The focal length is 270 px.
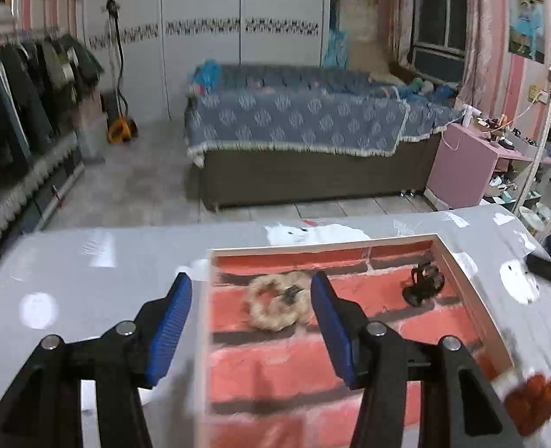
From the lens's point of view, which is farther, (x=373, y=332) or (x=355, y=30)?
(x=355, y=30)

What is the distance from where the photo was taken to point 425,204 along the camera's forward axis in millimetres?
1877

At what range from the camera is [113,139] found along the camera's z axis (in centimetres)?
251.7

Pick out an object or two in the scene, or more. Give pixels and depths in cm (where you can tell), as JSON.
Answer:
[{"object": "bed", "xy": [293, 124], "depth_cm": 138.1}, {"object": "red fuzzy scrunchie", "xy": [534, 400]}, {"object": "fluffy cream scrunchie", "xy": [271, 312], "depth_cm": 27.8}, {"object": "table", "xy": [96, 291], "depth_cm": 28.3}, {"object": "shallow white-rimmed tray", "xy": [203, 339], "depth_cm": 23.7}, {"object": "pink cabinet", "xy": [464, 164], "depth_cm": 147.7}]

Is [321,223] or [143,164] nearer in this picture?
[321,223]

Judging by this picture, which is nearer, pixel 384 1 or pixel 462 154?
pixel 462 154

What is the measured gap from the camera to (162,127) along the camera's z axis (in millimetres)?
2928

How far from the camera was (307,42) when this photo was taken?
281.2 cm

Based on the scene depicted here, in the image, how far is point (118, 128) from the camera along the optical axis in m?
2.522

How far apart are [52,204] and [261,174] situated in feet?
5.129

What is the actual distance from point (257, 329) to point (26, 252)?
393 mm

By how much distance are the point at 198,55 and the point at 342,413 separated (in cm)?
342.7

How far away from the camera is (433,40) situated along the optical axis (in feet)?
7.466

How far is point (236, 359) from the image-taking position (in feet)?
0.812

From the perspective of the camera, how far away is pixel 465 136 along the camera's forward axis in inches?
55.52

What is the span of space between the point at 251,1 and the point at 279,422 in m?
3.530

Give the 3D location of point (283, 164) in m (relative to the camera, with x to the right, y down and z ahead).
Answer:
(0.050, -0.343, 1.521)

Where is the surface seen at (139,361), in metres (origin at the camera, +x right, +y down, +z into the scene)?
(-0.038, 0.040, 0.063)
